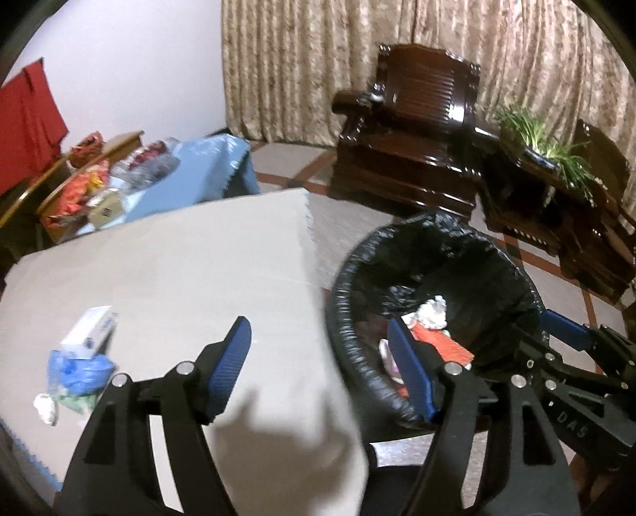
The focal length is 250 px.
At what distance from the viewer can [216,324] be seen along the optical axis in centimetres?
30.0

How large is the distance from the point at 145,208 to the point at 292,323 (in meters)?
0.524

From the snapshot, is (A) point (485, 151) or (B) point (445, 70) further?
(B) point (445, 70)

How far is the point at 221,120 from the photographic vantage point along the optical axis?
83.30 inches

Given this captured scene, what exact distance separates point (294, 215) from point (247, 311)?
224 mm

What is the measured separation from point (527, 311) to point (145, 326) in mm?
589

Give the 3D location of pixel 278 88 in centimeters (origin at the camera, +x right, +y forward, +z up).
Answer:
(-36.7, 177.2, 154.3)

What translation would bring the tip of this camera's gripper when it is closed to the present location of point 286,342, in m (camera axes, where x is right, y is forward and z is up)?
(-0.040, 0.154, -0.064)

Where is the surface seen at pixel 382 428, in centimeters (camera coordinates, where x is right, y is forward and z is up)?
(7.0, 21.9, -18.8)

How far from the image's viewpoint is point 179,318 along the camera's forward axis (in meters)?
0.304

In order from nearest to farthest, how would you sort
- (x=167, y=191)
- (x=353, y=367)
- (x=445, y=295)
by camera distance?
(x=353, y=367), (x=445, y=295), (x=167, y=191)

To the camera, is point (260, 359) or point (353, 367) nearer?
point (353, 367)

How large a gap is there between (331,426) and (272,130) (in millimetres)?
2415

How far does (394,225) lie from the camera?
0.376m

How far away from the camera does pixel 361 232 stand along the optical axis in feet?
3.920

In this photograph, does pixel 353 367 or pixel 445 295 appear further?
pixel 445 295

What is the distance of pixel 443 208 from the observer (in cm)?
110.6

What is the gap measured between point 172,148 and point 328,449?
879 millimetres

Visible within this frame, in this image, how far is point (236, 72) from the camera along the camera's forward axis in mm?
1762

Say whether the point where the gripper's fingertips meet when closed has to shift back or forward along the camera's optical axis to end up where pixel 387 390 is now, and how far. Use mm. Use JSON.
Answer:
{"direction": "forward", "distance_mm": 89}

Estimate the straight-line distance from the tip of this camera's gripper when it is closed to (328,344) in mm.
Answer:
166

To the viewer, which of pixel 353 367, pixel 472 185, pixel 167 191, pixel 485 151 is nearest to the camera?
pixel 353 367

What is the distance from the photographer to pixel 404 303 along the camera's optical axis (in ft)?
1.453

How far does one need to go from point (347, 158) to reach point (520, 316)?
112.0 centimetres

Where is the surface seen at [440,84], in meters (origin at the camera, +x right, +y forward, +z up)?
(0.796, 1.152, 1.164)

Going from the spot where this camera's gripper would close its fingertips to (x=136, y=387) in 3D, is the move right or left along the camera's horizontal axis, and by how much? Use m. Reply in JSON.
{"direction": "left", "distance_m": 0.068}

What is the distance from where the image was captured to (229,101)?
2.009 meters
